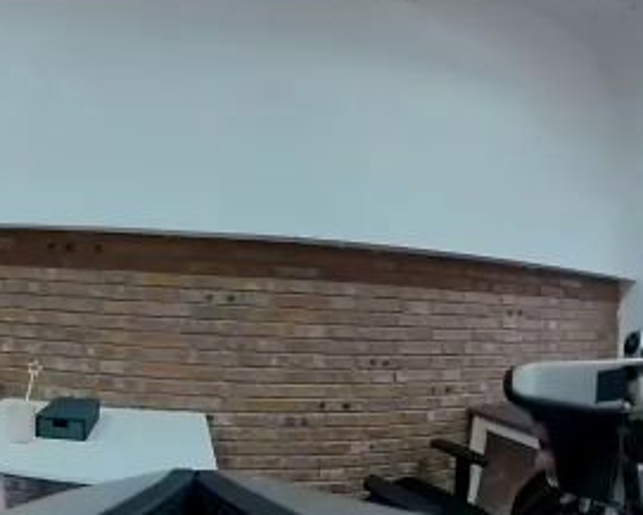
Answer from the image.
- Depth of the star stick at x=34, y=373 from the viewer?
a) 6.4 feet
b) 3.2 feet
c) 1.6 feet
- b)
- Give me the range from the camera to the surface at x=39, y=321.
a) 3.4 feet
b) 1.6 feet
- a)
- Let me know the depth of the surface at x=86, y=248.
a) 7.8 feet
b) 1.8 feet
c) 3.8 feet
d) 16.0 feet
- c)
- Tell me the distance between the camera and the surface at x=304, y=435.
a) 2.2 feet
b) 17.5 feet
c) 8.8 feet
d) 4.4 feet
- d)
- What is the depth value of the surface at x=247, y=433?
a) 6.1 feet
b) 4.2 feet
c) 2.8 feet
- b)
- Find the depth of the surface at x=397, y=364.
a) 5.1 feet
b) 2.3 feet
c) 3.4 feet
d) 1.5 feet
- a)
- What's the spatial distance between the surface at x=86, y=248 and the star stick at x=34, y=373?
a) 2.7 feet
b) 1.8 feet
- b)
